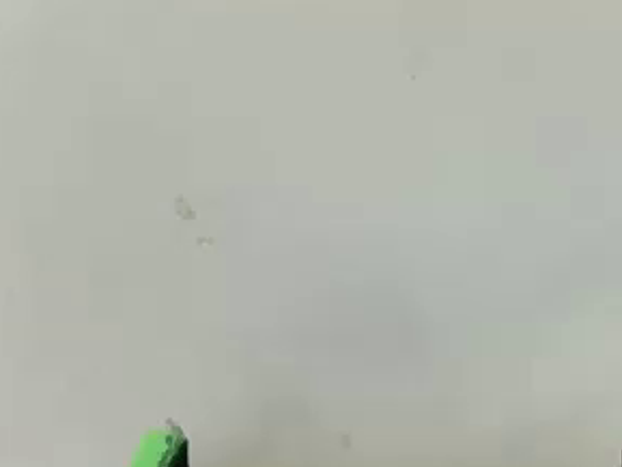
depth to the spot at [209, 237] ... 26 centimetres
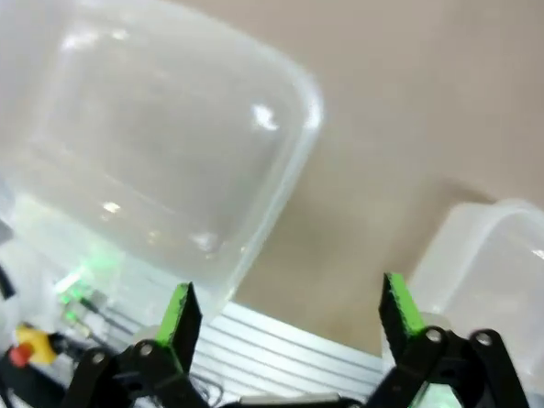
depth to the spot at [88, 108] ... 31 centimetres
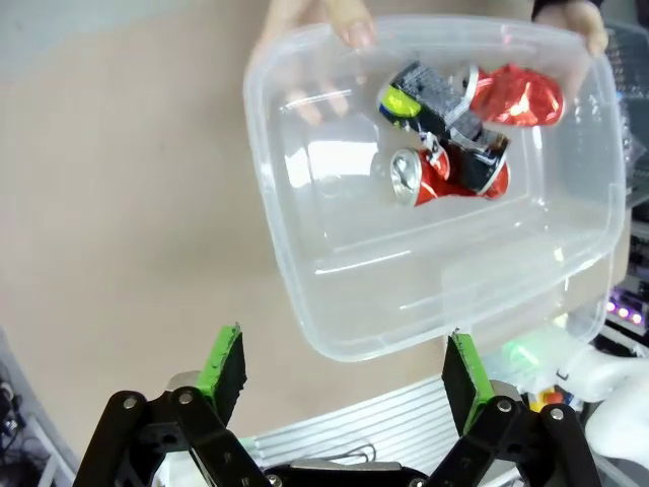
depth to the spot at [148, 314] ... 43 centimetres
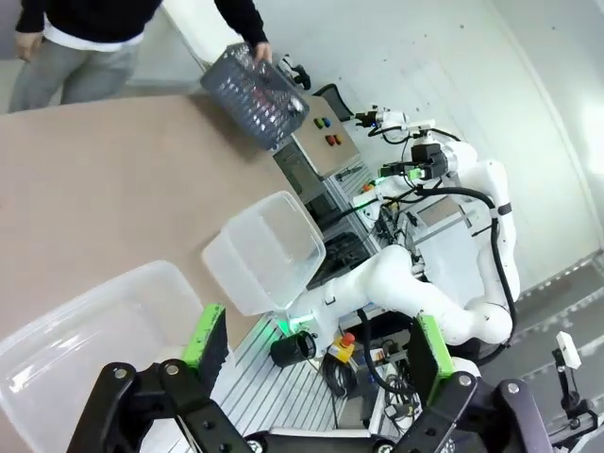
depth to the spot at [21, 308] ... 35 centimetres
